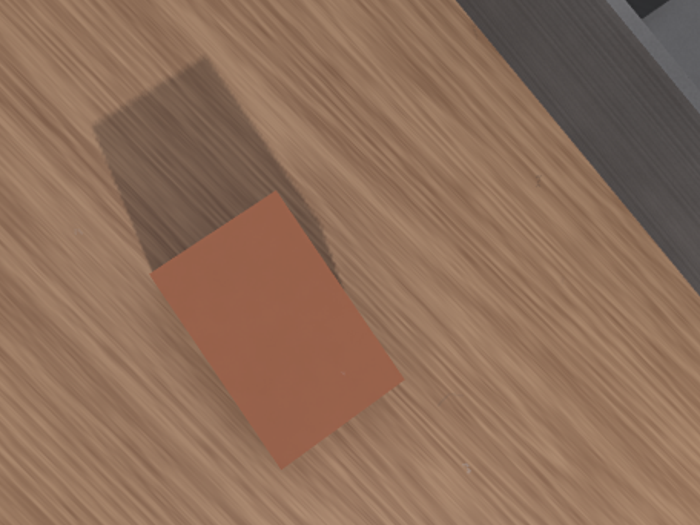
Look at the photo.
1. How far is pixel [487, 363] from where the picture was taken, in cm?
25 centimeters
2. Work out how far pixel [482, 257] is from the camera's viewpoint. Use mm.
249 millimeters
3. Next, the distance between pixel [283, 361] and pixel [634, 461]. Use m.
0.12 meters
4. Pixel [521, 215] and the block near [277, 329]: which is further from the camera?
pixel [521, 215]
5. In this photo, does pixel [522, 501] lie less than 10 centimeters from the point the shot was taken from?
no
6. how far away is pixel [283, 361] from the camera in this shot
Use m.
0.20 meters
